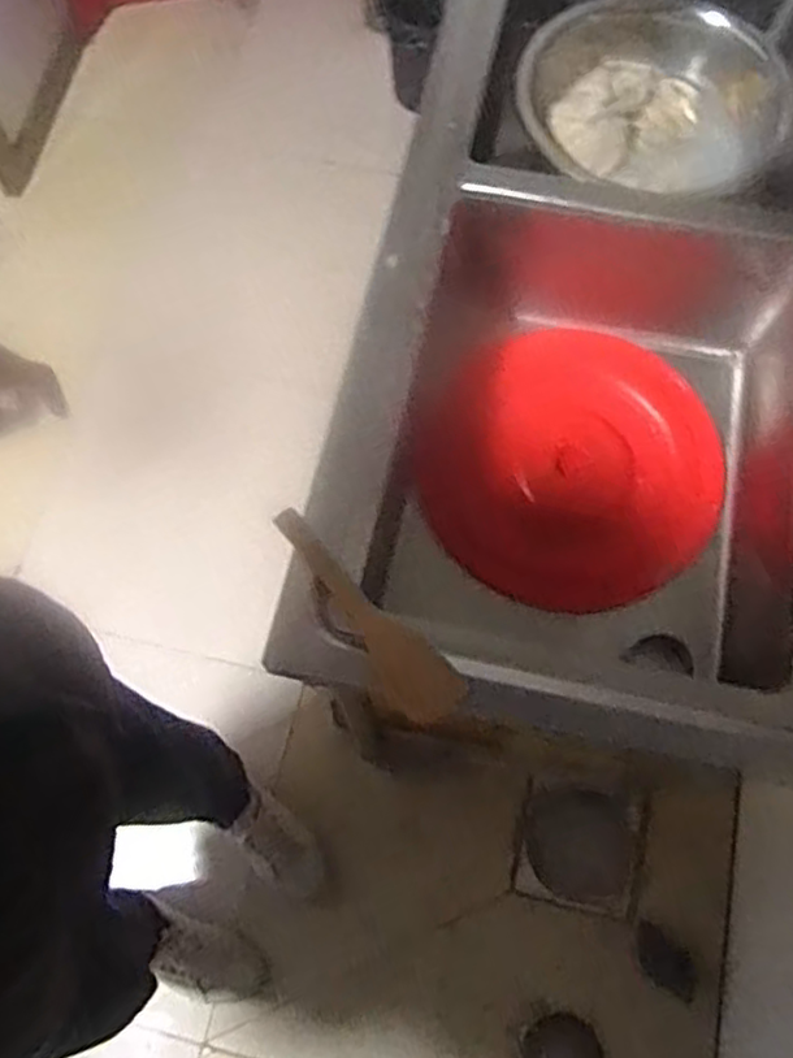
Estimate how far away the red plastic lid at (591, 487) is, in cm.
107.8
